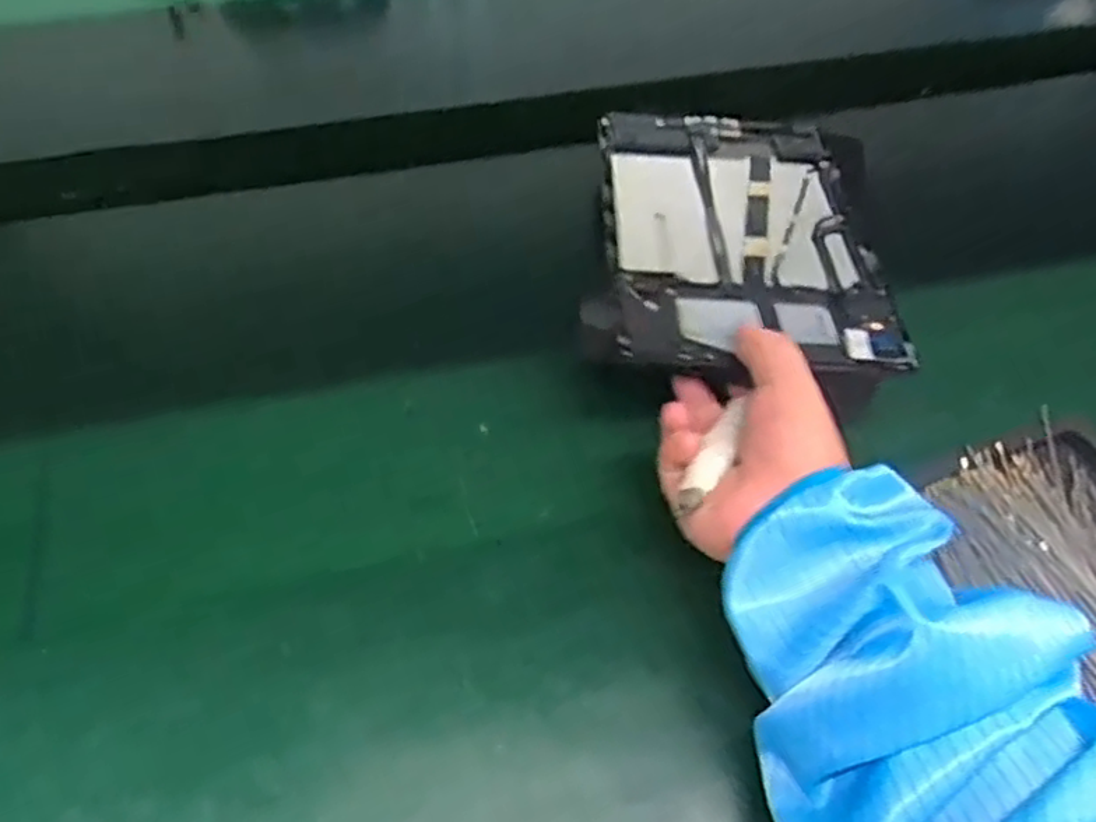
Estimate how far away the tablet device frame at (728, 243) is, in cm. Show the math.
Opposite edges: (580, 316), (900, 316)
True size ≈ 18.9 cm
Apparent size = 900 - 580 = 320 px
Focal length ≈ 850 px
Distance = focal length · true size / apparent size = 850 · 18.9 / 320 = 50.2 cm
